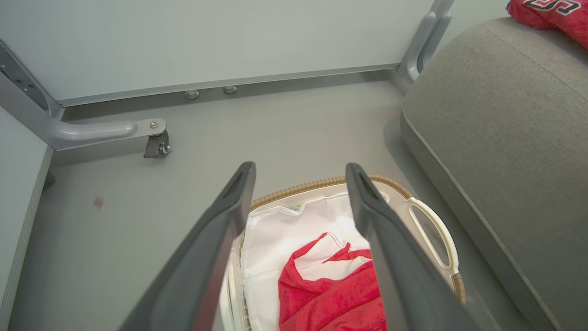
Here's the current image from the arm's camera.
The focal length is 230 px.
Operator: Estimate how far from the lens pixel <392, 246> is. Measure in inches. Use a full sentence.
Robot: The estimated depth of pixel <392, 246> from the camera is 2.6 inches.
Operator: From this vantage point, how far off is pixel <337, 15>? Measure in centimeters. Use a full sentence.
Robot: The z-distance from the camera to pixel <337, 15> is 53.7 centimeters.
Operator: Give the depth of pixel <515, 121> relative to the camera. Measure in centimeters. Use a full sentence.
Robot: The camera is separated from pixel <515, 121> by 31.6 centimeters.
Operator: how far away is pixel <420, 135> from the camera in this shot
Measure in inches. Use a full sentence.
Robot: The camera is separated from pixel <420, 135> by 19.0 inches.
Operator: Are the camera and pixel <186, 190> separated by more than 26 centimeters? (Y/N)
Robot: Y
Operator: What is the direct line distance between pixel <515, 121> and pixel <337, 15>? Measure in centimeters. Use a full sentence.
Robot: Pixel <515, 121> and pixel <337, 15> are 42.5 centimeters apart.
